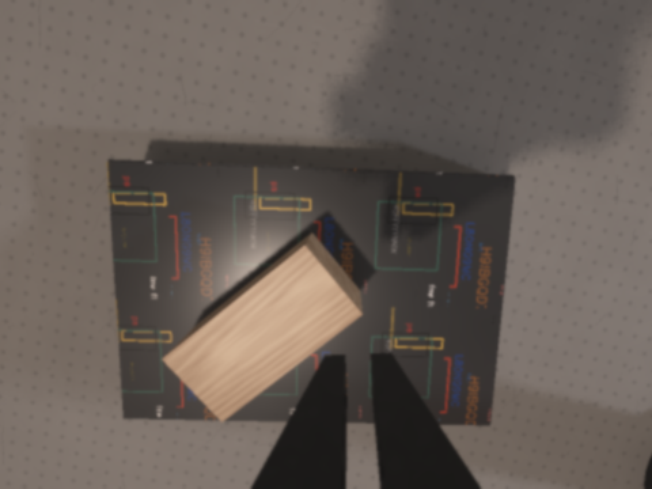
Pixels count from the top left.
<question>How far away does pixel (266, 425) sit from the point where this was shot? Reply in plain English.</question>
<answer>The estimated depth of pixel (266, 425) from the camera is 9.4 in.</answer>
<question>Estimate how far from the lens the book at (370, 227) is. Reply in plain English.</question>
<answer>Looking through the camera, the book at (370, 227) is about 7.2 in away.</answer>
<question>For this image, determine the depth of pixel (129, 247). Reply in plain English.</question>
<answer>Pixel (129, 247) is at a depth of 7.5 in.</answer>
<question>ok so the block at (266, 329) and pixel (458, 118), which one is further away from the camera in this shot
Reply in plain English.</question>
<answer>Depth comparison of the block at (266, 329) and pixel (458, 118): the farther is pixel (458, 118).</answer>
